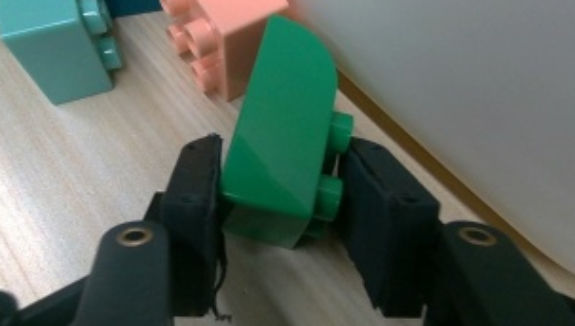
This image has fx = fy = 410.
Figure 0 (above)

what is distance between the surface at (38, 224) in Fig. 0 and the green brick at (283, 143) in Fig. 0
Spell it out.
seven centimetres
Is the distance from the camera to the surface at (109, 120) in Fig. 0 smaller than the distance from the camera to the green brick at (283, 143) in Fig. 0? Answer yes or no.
no
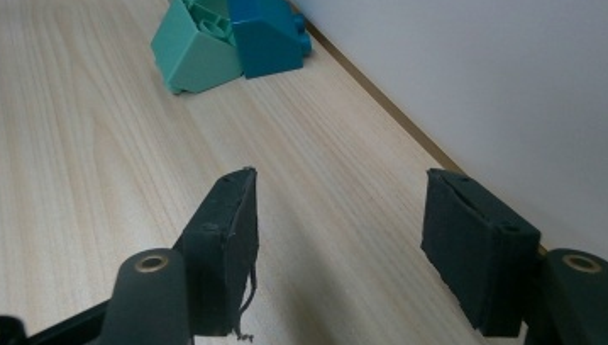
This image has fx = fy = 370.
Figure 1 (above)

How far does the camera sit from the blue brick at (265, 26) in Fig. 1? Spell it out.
sixteen centimetres
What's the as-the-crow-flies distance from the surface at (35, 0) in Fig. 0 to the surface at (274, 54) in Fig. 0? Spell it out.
six centimetres
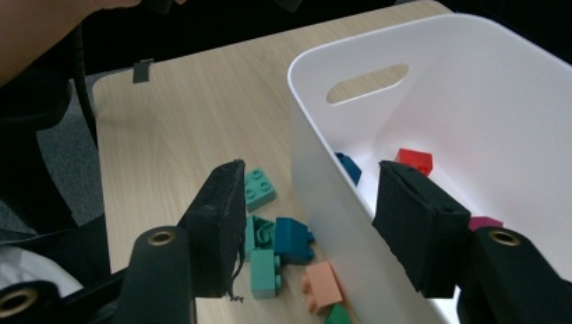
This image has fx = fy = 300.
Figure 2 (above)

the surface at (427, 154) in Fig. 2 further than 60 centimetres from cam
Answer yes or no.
no
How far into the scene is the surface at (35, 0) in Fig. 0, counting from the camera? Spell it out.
nine centimetres
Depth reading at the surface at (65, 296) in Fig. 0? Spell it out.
six centimetres
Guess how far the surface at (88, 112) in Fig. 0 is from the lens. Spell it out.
twelve centimetres
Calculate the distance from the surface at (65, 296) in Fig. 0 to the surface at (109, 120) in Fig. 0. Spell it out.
seven centimetres
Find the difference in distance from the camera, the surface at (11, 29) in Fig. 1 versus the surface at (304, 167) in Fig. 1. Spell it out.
six centimetres
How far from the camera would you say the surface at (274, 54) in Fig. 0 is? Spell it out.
nine centimetres
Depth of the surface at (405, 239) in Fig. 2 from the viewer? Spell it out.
eight centimetres
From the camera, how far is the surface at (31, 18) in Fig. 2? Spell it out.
twenty-five centimetres
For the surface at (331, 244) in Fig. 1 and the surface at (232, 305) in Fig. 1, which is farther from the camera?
the surface at (331, 244) in Fig. 1
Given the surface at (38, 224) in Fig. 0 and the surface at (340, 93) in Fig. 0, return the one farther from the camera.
the surface at (340, 93) in Fig. 0
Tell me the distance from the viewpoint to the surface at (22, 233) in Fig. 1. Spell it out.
fourteen centimetres
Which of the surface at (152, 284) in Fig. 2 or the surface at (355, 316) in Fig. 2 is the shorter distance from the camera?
the surface at (152, 284) in Fig. 2
